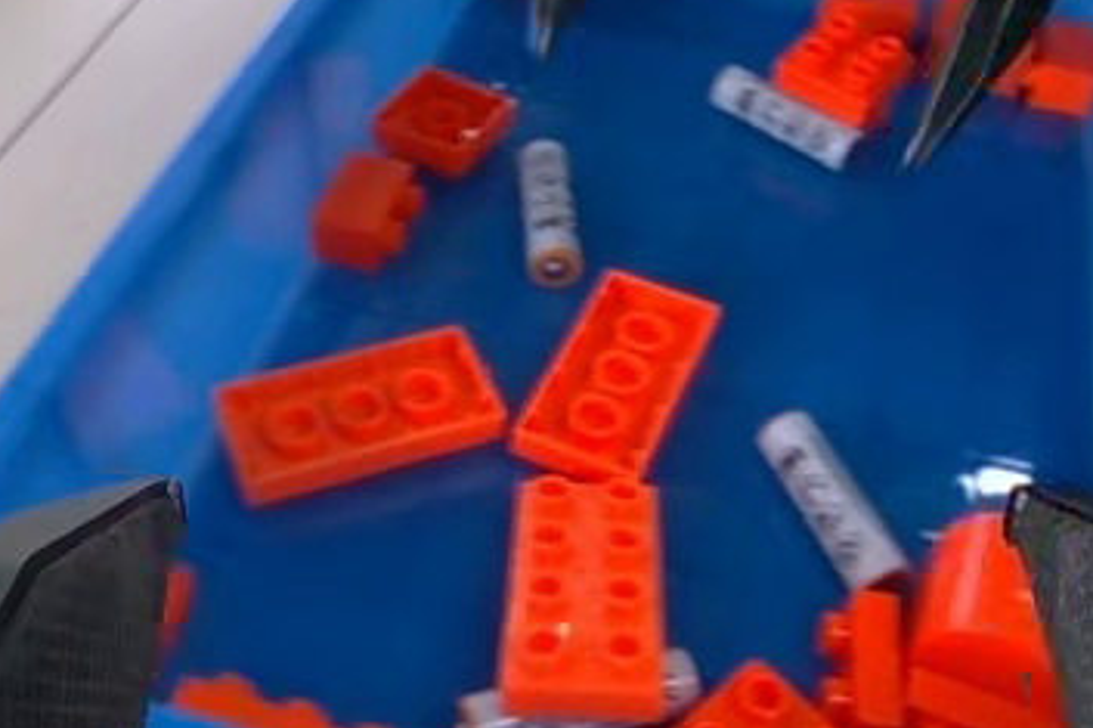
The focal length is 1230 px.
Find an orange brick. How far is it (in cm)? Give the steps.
Position in the image: (599, 410)
Edge pixels: (559, 351), (673, 408)
Size in the image = √((673 - 559)² + (408 - 351)²) = 127 px
Physical size ≈ 2.9 cm
Depth = focal length × physical size / size in the image = 1230 × 2.9 / 127 = 28.1 cm
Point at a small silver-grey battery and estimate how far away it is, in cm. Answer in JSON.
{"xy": [543, 162], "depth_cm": 32.4}
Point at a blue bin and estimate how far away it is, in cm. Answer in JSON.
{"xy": [1048, 302], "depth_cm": 31.7}
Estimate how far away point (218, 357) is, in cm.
27.5
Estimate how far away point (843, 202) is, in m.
0.338
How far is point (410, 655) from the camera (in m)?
0.244
